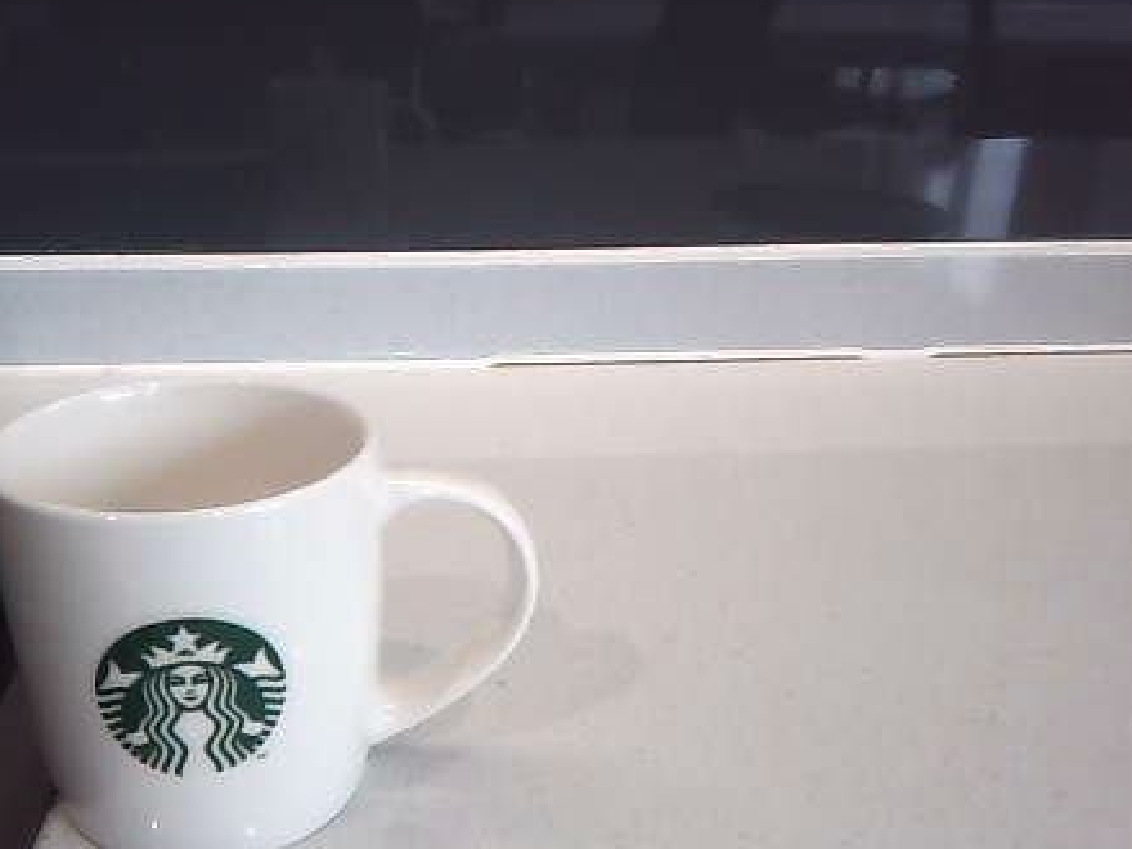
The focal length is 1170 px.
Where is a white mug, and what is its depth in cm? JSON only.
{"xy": [189, 623], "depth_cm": 23.8}
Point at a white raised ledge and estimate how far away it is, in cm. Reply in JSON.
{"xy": [454, 304], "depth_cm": 58.1}
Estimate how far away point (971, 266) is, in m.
0.58
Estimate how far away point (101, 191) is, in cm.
57.4
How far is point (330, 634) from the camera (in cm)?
25.8
